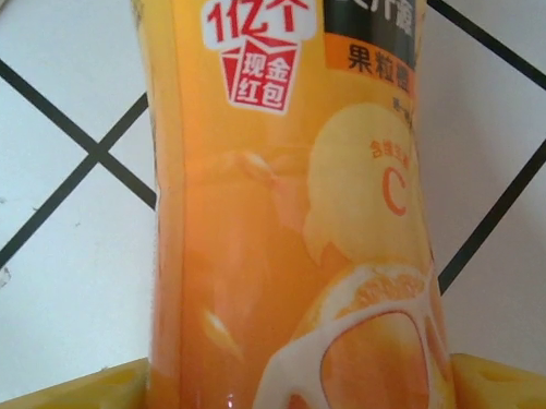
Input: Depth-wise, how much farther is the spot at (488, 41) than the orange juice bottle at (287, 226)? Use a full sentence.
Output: Behind the orange juice bottle at (287, 226), at a greater camera distance, sits the spot at (488, 41), by 2.5 inches.
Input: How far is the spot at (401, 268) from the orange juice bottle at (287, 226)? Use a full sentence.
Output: The actual distance between the spot at (401, 268) and the orange juice bottle at (287, 226) is close to 0.8 inches.
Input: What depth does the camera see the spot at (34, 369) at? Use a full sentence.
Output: The camera depth at the spot at (34, 369) is 4.7 inches.
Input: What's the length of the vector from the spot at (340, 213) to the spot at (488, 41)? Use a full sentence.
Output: The spot at (340, 213) and the spot at (488, 41) are 3.8 inches apart.
